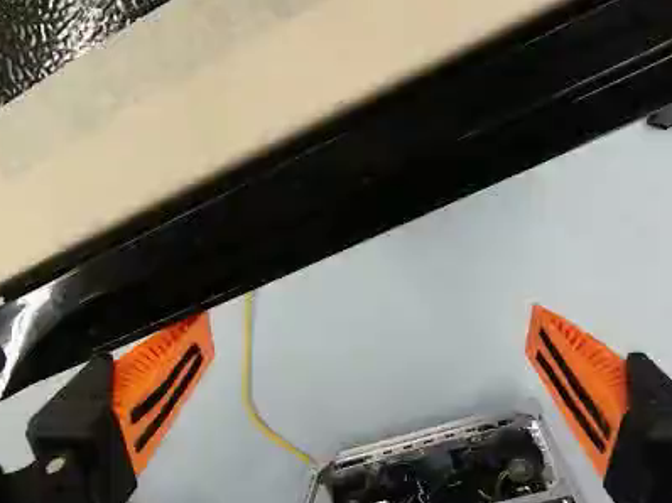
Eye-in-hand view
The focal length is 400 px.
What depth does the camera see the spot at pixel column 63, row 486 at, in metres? Estimated at 0.107m.
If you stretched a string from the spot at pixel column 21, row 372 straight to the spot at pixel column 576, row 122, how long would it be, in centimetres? Roughly 21.8cm.
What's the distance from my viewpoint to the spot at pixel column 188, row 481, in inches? 46.3in or so.
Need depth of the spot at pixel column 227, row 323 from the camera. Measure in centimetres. The camera is 104.2cm from the spot at pixel column 227, row 323.
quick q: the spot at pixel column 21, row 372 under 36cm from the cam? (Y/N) Y
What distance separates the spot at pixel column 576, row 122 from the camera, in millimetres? Estimated at 115mm.
